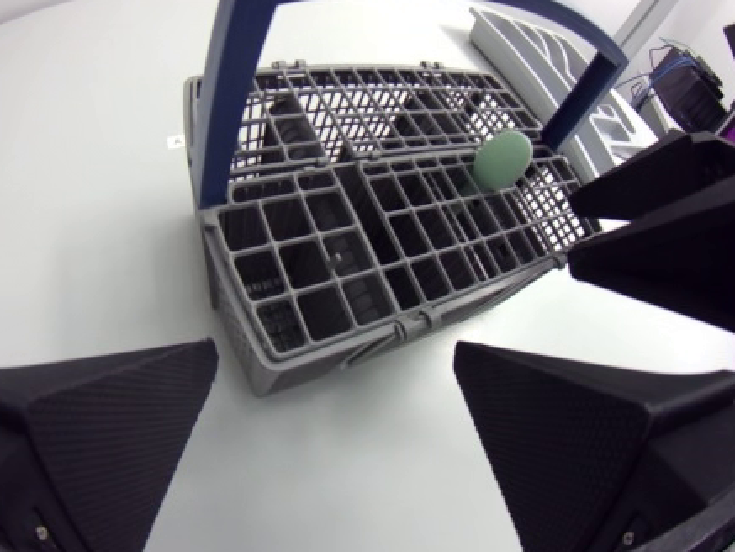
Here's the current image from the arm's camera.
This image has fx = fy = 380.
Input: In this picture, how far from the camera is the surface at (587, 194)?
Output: About 0.169m
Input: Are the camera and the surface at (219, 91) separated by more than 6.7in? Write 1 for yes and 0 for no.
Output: 0
